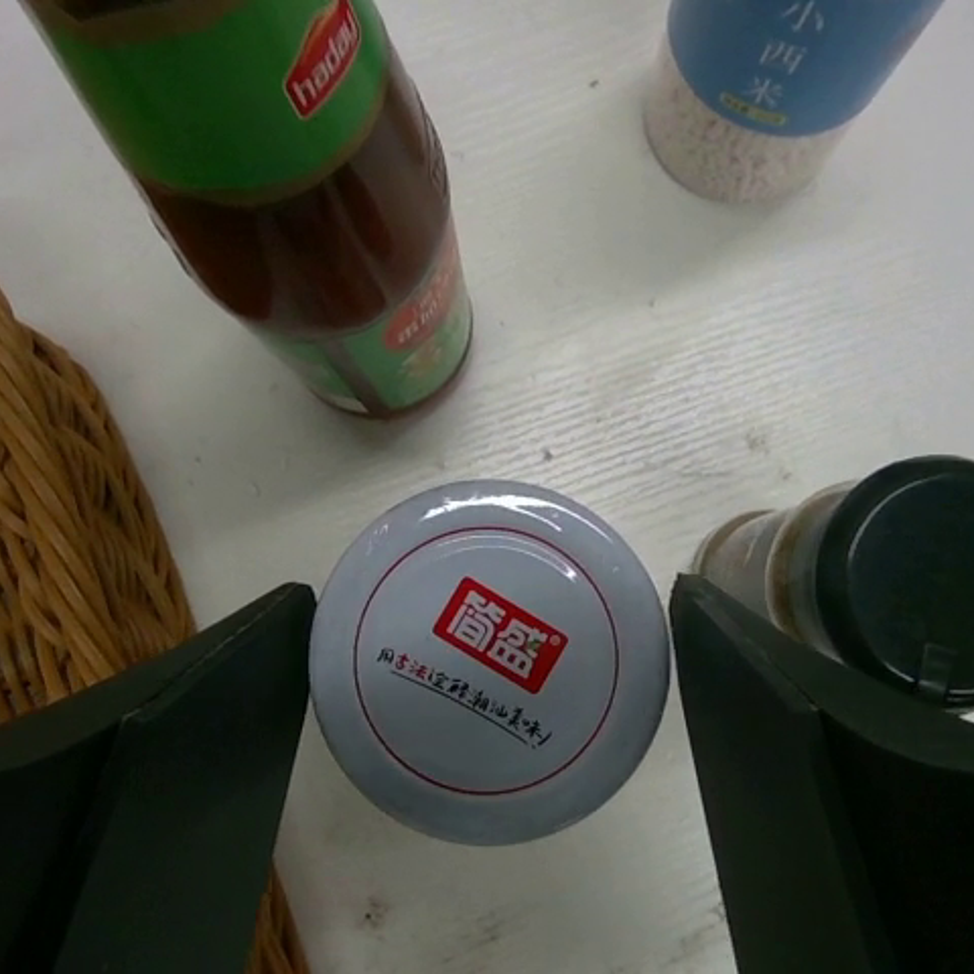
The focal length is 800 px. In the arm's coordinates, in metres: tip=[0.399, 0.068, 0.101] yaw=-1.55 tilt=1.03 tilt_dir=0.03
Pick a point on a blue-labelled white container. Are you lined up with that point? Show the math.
Blue-labelled white container: at (780, 82)
Where the gripper would land if lowered straight down: (492, 597)
Offset right in the image ~ 0.066 m
Offset up in the image ~ 0.116 m
Image right, in the arm's axes = (cos(yaw), sin(yaw)) = (cos(-1.55), sin(-1.55)) = (0.021, -1.000)
Image up, in the arm's axes = (-sin(yaw), cos(yaw)) = (1.000, 0.021)
Move = offset right * image right + offset up * image up = 0.066 * (0.021, -1.000) + 0.116 * (1.000, 0.021) = (0.117, -0.064) m
Target = tip + move = (0.399, 0.068) + (0.117, -0.064) = (0.516, 0.004) m
Distance to move = sqrt(0.117**2 + (-0.064)**2) = 0.133 m
Lined up (within 0.02 m)? 0.133 >= 0.02, so no
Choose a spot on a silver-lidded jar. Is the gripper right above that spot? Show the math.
Silver-lidded jar: at (488, 660)
Where the gripper would land if lowered straight down: (492, 597)
Offset right in the image ~ 0.000 m
Offset up in the image ~ -0.011 m
Image right, in the arm's axes = (cos(yaw), sin(yaw)) = (cos(-1.55), sin(-1.55)) = (0.021, -1.000)
Image up, in the arm's axes = (-sin(yaw), cos(yaw)) = (1.000, 0.021)
Move = offset right * image right + offset up * image up = 0.000 * (0.021, -1.000) + (-0.011) * (1.000, 0.021) = (-0.011, 0.000) m
Target = tip + move = (0.399, 0.068) + (-0.011, 0.000) = (0.388, 0.068) m
Distance to move = sqrt((-0.011)**2 + 0.000**2) = 0.011 m
Lined up (within 0.02 m)? 0.011 < 0.02, so yes
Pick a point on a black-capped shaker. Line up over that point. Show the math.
Black-capped shaker: at (922, 579)
Where the gripper would land if lowered straight down: (492, 597)
Offset right in the image ~ 0.069 m
Offset up in the image ~ 0.001 m
Image right, in the arm's axes = (cos(yaw), sin(yaw)) = (cos(-1.55), sin(-1.55)) = (0.021, -1.000)
Image up, in the arm's axes = (-sin(yaw), cos(yaw)) = (1.000, 0.021)
Move = offset right * image right + offset up * image up = 0.069 * (0.021, -1.000) + 0.001 * (1.000, 0.021) = (0.002, -0.069) m
Target = tip + move = (0.399, 0.068) + (0.002, -0.069) = (0.401, -0.001) m
Distance to move = sqrt(0.002**2 + (-0.069)**2) = 0.069 m
Lined up already (within 0.02 m)? 0.069 >= 0.02, so no
